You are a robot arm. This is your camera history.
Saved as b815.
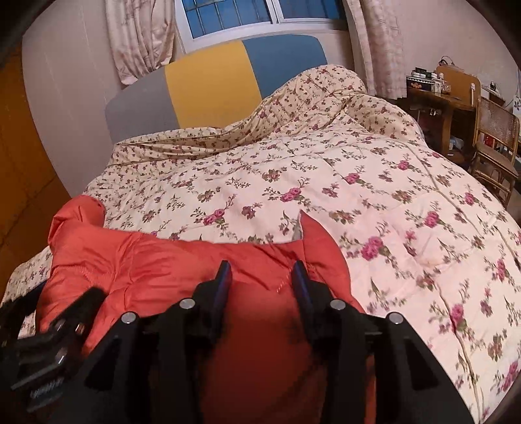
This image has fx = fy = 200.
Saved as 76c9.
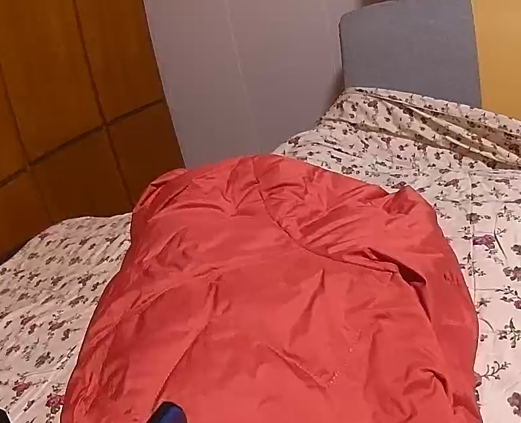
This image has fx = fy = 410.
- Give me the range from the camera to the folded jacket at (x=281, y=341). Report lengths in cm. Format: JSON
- {"answer_cm": 22}
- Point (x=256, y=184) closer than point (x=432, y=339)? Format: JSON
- {"answer": false}
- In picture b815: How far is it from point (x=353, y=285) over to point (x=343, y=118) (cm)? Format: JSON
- {"answer_cm": 81}
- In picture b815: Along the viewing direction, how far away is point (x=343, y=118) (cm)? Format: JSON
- {"answer_cm": 73}
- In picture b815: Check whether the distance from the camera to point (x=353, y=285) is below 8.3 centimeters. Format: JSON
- {"answer": false}
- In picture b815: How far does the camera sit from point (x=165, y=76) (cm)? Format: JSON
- {"answer_cm": 69}
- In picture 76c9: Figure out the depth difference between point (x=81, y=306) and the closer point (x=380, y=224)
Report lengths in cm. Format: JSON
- {"answer_cm": 22}
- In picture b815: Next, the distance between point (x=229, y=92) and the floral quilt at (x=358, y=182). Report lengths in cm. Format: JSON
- {"answer_cm": 76}
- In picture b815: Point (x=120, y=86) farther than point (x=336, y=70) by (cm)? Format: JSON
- {"answer_cm": 13}
